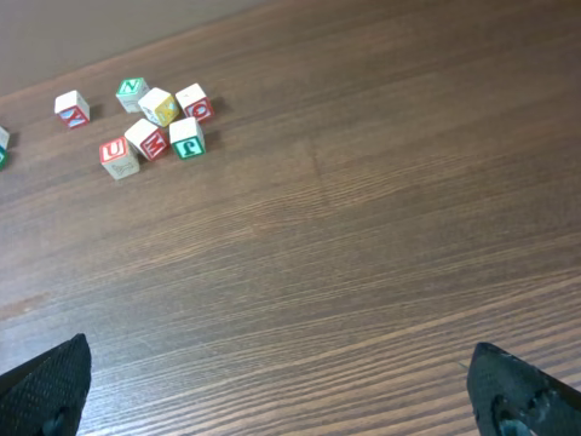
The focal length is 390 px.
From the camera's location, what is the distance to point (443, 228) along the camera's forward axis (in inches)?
13.40

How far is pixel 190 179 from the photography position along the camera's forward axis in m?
0.42

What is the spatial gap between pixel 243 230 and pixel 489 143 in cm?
24.9

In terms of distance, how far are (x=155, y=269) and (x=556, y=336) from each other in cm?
33.1

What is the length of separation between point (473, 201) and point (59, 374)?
34.3 centimetres

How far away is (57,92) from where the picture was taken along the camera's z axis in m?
0.55

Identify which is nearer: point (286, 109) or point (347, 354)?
point (347, 354)

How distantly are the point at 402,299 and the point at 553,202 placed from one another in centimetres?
15.6

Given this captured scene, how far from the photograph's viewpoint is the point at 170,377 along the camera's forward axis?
12.35 inches

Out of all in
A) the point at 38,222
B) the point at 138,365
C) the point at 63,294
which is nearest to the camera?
the point at 138,365

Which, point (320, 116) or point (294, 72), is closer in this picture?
point (320, 116)

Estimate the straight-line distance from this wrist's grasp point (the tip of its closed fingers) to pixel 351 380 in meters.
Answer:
0.22

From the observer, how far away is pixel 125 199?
42.2 centimetres

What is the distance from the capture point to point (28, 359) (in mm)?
343

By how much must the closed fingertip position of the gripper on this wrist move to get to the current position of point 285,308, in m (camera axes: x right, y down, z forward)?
(-0.002, 0.040, 0.232)

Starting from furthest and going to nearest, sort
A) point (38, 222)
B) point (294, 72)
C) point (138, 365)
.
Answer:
point (294, 72)
point (38, 222)
point (138, 365)

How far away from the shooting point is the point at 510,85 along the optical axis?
16.20 inches

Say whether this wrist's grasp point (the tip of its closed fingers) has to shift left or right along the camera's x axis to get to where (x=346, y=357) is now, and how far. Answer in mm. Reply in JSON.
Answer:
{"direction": "right", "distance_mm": 45}

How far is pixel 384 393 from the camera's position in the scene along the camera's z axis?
0.28 m

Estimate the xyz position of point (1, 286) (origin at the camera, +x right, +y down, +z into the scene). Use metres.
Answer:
(-0.295, 0.070, 0.389)

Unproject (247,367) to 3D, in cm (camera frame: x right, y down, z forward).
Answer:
(-3.4, 11.7, 30.7)

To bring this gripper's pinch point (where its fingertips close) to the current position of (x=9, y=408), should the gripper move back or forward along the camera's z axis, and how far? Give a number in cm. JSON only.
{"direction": "back", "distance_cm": 2.8}

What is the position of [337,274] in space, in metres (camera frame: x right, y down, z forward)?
(0.039, 0.048, 0.335)

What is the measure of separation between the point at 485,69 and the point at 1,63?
640mm

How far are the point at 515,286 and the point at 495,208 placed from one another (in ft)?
0.23

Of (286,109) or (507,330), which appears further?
(286,109)

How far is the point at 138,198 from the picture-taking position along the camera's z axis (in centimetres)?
42.0
